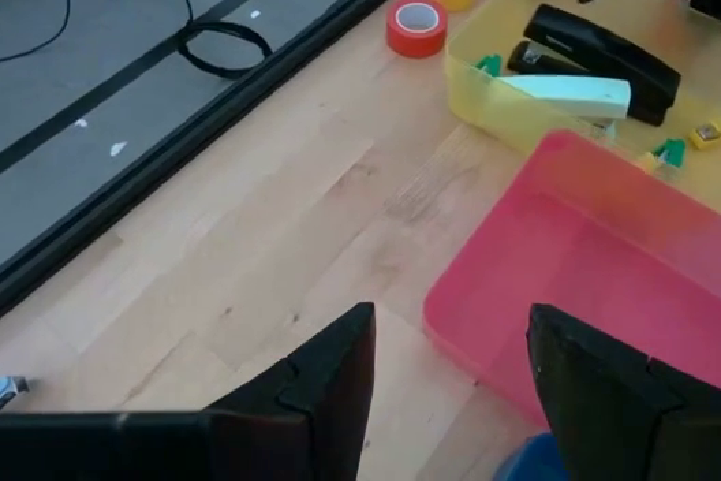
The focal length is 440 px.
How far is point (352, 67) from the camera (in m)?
0.43
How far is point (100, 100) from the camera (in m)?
1.47
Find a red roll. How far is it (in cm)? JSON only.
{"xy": [418, 14], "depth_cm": 43.9}
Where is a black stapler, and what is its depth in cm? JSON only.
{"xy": [605, 56], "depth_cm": 38.1}
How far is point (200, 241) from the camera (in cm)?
34.8
